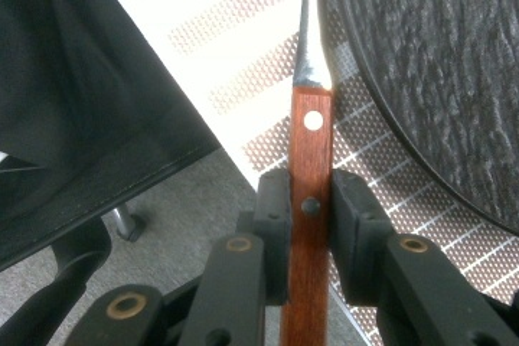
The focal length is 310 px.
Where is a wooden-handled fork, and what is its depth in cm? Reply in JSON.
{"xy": [310, 152], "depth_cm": 9.0}
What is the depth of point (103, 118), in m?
0.213
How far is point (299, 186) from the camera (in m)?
0.091
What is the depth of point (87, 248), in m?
0.342
